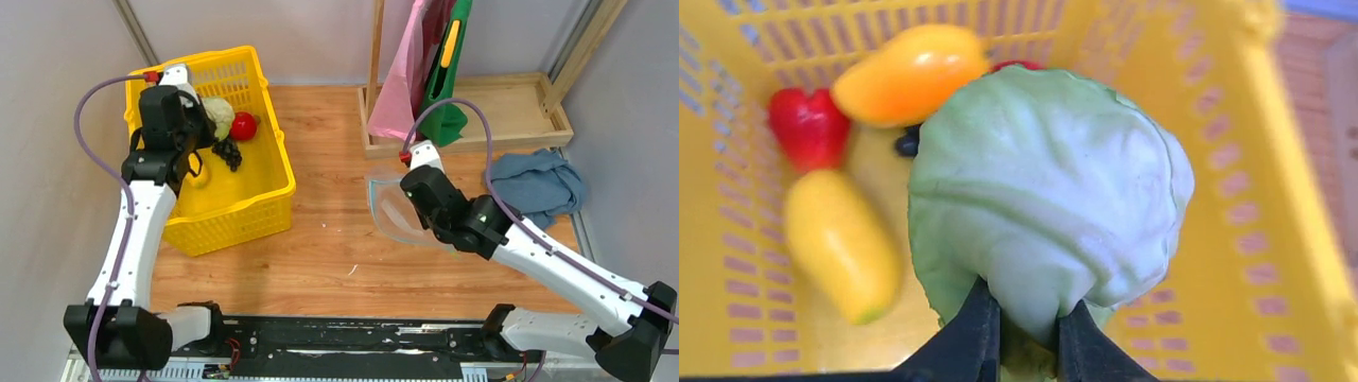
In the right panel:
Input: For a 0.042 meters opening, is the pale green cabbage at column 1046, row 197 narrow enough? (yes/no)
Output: no
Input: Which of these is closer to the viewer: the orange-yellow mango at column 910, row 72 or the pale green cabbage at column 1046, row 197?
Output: pale green cabbage
